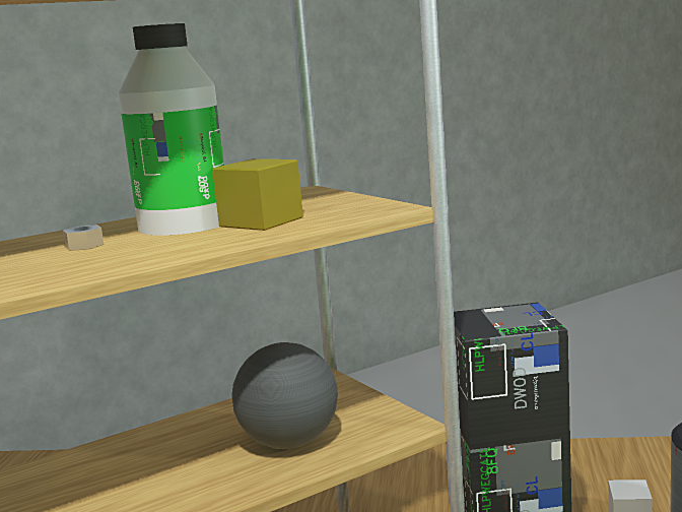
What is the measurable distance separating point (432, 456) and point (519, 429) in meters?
0.26

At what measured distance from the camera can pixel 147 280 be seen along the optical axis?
1.440ft

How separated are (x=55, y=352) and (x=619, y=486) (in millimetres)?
2370

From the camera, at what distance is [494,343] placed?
23.24 inches

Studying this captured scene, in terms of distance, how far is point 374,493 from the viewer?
796 mm

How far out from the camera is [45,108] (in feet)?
8.72

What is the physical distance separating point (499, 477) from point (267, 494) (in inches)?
7.47

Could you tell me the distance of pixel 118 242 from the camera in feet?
1.68

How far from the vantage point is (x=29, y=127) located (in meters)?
2.64

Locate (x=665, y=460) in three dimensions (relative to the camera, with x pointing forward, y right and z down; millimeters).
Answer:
(803, 302, 190)

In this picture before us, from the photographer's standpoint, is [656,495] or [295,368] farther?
[656,495]

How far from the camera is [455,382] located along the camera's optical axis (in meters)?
0.55

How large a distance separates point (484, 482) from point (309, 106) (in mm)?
296

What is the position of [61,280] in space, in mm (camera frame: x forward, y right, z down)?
(435, -137, 12)

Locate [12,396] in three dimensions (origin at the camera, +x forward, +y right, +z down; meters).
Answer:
(2.748, -1.010, 0.433)

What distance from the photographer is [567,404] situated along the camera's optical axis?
1.987 feet

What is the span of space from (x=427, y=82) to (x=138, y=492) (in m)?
0.29

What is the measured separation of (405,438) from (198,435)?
0.14 m

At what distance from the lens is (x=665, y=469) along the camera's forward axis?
787 mm

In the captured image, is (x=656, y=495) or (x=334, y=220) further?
(x=656, y=495)
